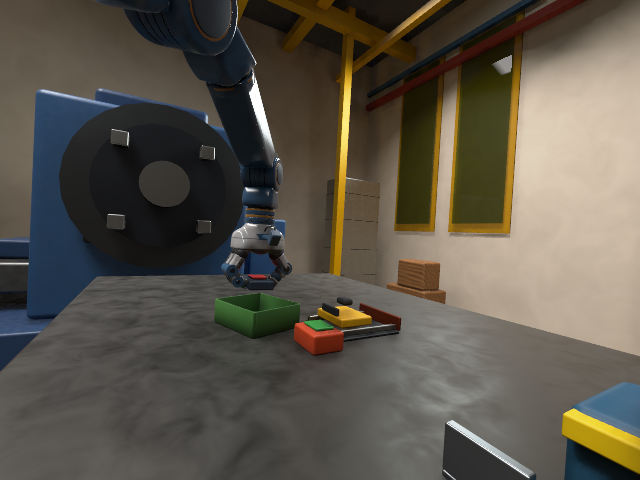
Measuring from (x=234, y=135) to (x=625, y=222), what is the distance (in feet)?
12.015

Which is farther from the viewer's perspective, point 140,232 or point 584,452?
point 140,232

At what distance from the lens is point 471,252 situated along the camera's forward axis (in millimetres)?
4049

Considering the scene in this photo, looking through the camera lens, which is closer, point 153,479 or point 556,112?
point 153,479

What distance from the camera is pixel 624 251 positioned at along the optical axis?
275.0cm

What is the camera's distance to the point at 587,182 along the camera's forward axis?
3.004 meters

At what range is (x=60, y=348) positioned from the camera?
467 mm

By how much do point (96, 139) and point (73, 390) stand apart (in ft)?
7.643

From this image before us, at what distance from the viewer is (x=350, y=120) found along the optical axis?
19.393 ft

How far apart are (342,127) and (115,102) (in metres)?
2.924

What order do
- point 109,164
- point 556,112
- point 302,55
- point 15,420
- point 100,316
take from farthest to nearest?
point 302,55, point 556,112, point 109,164, point 100,316, point 15,420

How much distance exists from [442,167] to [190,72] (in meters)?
3.971

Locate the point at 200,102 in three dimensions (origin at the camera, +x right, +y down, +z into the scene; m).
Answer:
(-1.794, -2.065, 4.589)

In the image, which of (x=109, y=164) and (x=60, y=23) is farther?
(x=60, y=23)

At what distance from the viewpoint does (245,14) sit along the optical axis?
15.763 ft

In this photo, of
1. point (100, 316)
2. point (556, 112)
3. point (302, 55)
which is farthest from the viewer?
point (302, 55)

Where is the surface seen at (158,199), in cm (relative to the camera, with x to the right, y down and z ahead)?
(-111.9, -28.1, 211.7)

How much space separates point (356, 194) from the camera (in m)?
4.712

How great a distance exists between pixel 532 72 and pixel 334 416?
14.730 ft

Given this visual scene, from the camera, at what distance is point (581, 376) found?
47.3 centimetres

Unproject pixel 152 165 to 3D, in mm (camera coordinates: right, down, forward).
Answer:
(-1146, -510, 2090)

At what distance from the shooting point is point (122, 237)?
7.246ft

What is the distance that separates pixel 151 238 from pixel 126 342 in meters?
1.966
